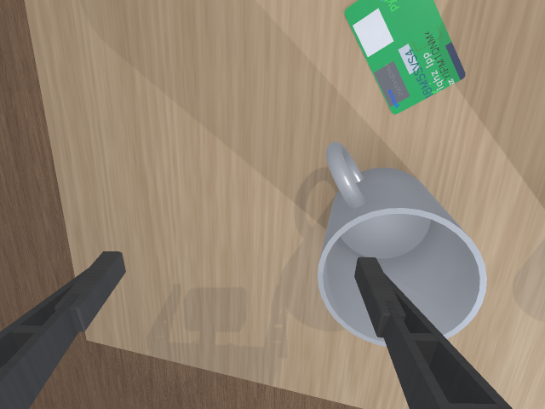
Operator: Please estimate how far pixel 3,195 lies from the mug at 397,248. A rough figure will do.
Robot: Around 152cm.
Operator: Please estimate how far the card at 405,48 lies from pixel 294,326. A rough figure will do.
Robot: Around 27cm.
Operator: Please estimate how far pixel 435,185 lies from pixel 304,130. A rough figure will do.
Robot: Around 11cm.
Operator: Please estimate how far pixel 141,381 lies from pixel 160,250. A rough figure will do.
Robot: Around 133cm.
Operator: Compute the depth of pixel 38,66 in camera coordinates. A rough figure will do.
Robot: Around 31cm.
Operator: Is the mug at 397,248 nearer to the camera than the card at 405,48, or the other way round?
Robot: The card.
